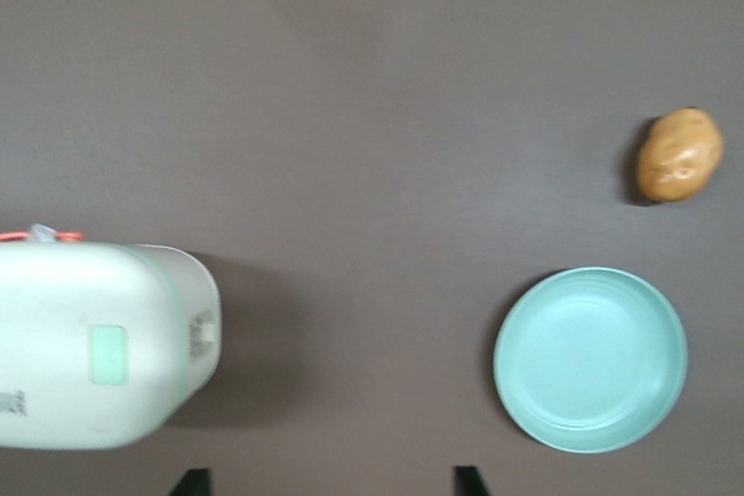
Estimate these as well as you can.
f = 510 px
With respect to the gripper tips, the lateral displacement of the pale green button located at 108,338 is 18 centimetres left.
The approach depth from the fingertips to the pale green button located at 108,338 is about 21 centimetres.
